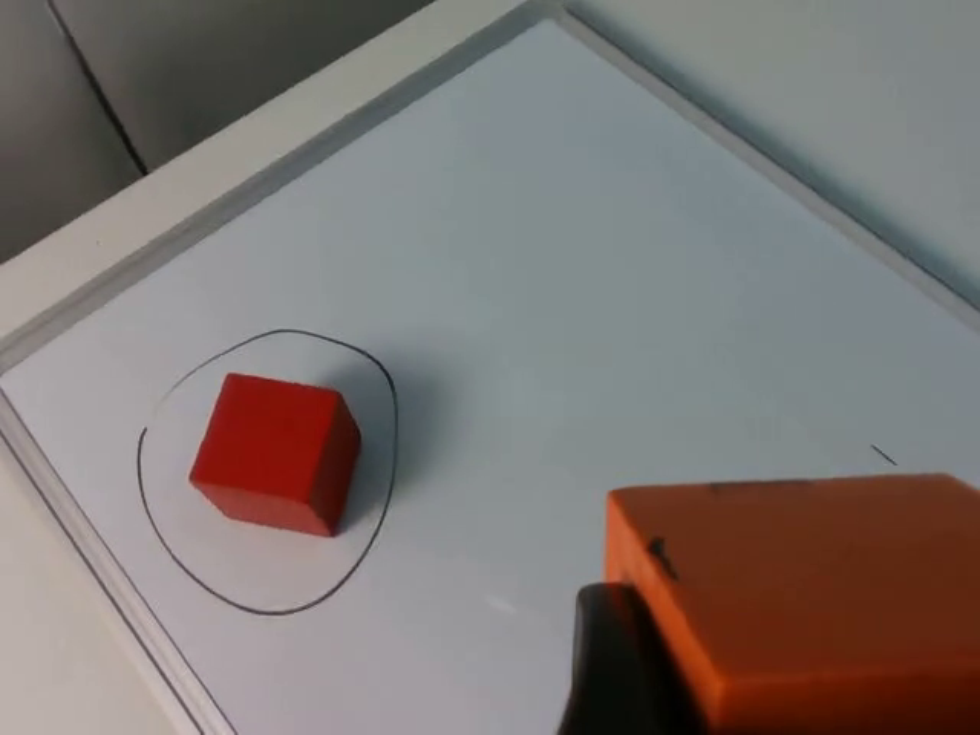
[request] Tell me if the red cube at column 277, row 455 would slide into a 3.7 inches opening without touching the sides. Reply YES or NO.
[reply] YES.
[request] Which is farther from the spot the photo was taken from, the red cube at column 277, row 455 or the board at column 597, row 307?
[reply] board
